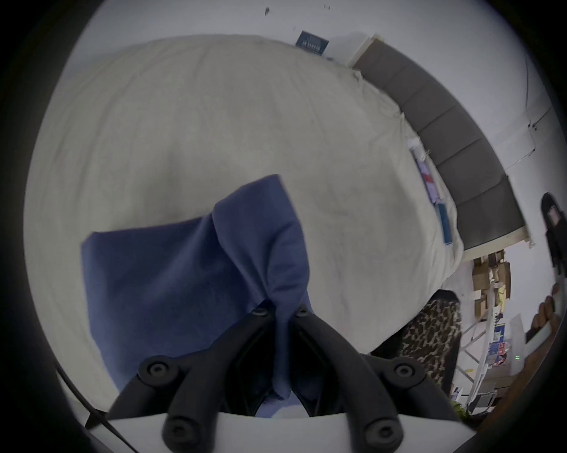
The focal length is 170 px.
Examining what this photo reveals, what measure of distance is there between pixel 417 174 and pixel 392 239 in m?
0.32

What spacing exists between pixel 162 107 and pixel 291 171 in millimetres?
222

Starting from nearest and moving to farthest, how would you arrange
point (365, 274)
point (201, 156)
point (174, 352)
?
1. point (174, 352)
2. point (201, 156)
3. point (365, 274)

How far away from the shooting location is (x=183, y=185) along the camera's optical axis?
0.512 ft

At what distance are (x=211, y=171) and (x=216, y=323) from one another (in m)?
0.16

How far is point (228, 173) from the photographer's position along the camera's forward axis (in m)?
0.18

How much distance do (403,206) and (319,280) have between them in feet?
0.88

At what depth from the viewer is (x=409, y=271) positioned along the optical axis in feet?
0.85

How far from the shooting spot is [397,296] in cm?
23.4

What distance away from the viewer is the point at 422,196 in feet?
1.21

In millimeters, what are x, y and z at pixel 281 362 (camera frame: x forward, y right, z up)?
(77, -1, -78)

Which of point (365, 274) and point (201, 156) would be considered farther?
point (365, 274)

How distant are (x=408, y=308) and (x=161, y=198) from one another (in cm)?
41.7

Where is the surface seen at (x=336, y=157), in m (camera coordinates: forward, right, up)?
(0.261, 0.089, 0.116)

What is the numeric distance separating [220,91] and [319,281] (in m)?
0.33

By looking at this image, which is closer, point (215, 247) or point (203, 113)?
point (215, 247)

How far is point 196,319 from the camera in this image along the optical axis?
126 millimetres

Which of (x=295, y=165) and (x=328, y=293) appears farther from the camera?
(x=295, y=165)

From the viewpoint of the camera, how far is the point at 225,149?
18.8 cm

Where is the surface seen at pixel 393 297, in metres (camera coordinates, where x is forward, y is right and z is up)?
(0.229, 0.184, -0.118)

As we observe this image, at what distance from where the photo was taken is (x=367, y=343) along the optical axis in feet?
0.64

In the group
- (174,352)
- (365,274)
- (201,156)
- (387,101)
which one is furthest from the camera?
(387,101)

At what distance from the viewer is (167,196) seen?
14.6 cm
